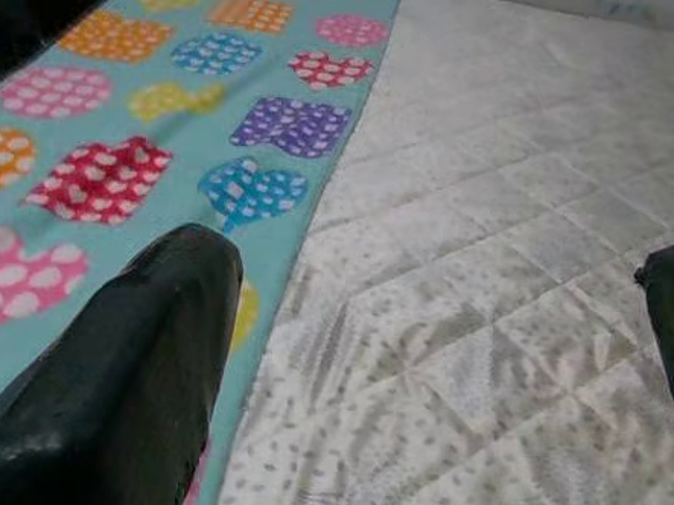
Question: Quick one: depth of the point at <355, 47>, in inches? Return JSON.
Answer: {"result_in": 27.5}

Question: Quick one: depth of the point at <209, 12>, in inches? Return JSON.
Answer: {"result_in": 28.8}

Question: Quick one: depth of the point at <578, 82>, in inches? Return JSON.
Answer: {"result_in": 27.0}

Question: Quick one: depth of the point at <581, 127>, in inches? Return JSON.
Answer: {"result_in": 24.0}

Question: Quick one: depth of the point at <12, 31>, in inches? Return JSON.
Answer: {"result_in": 32.2}

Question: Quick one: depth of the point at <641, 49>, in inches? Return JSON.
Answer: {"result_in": 30.3}

